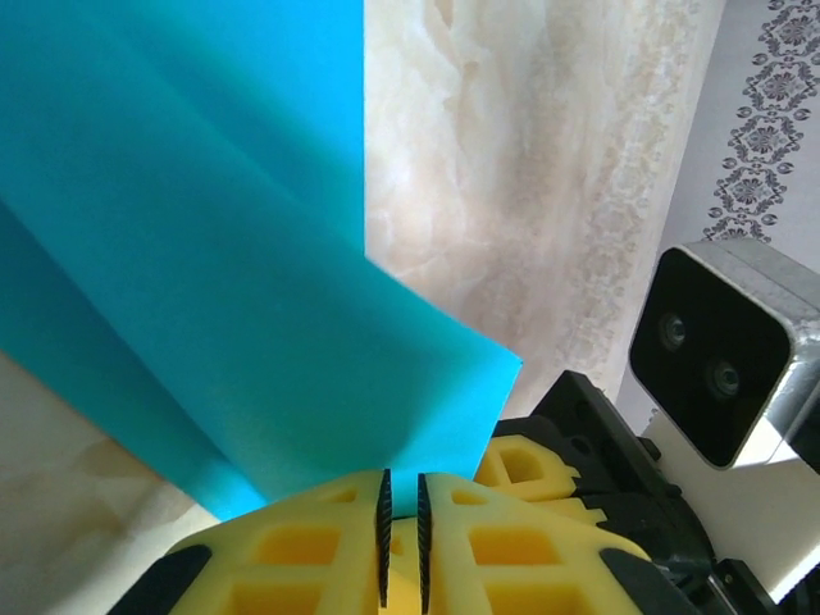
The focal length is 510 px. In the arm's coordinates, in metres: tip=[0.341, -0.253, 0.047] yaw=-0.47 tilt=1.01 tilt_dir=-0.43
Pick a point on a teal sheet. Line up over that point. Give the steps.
Teal sheet: pixel (226, 332)
Where the gripper would land: (282, 437)
Error right in the image ≈ -0.018 m
Error up in the image ≈ 0.036 m
Image right, in the arm's axes = (cos(yaw), sin(yaw)) = (cos(-0.47), sin(-0.47)) = (0.892, -0.453)
Image up, in the arm's axes = (-sin(yaw), cos(yaw)) = (0.453, 0.892)
Move = error right * image right + error up * image up = -0.018 * (0.892, -0.453) + 0.036 * (0.453, 0.892) = (0.000, 0.040) m
Goal = tip + move = (0.341, -0.253) + (0.000, 0.040) = (0.341, -0.213) m
Length of the move = sqrt(0.000^2 + 0.040^2) = 0.040 m
Lined up before the move (within 0.02 m)? 0.040 >= 0.02, so no
